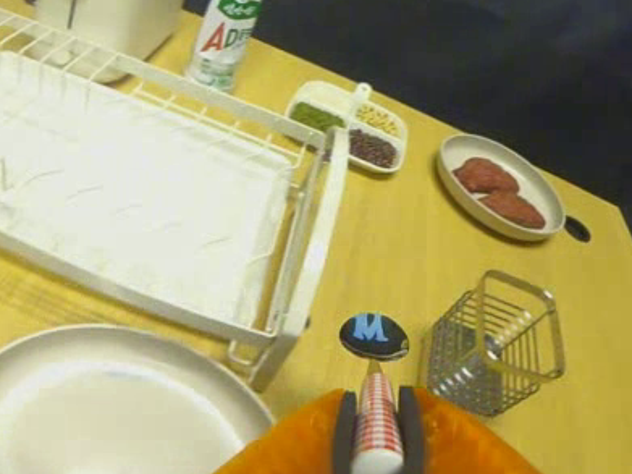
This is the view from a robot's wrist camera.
(1) Camera-to-white rack at <67, 175> range (millimetres)? Use a full sentence.
Solution: As far as I can tell, the white rack at <67, 175> is 423 mm from the camera.
(2) which is nearer, the divided tray or the point at <458, 31>
Use a full sentence.
Solution: Between the divided tray and the point at <458, 31>, the one more in the foreground is the divided tray.
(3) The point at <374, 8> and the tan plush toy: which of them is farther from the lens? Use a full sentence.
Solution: I'd need a view that shows the tan plush toy, and this one doesn't.
(4) Estimate the camera's range to the bottle. I need it in millimetres. Use a full sentence.
Solution: The image puts the bottle at a depth of 483 mm.
(5) What distance separates the point at <241, 435> from the plate at <101, 431> (millimetres)? Use a full sentence.
Solution: The distance of the point at <241, 435> from the plate at <101, 431> is about 89 mm.
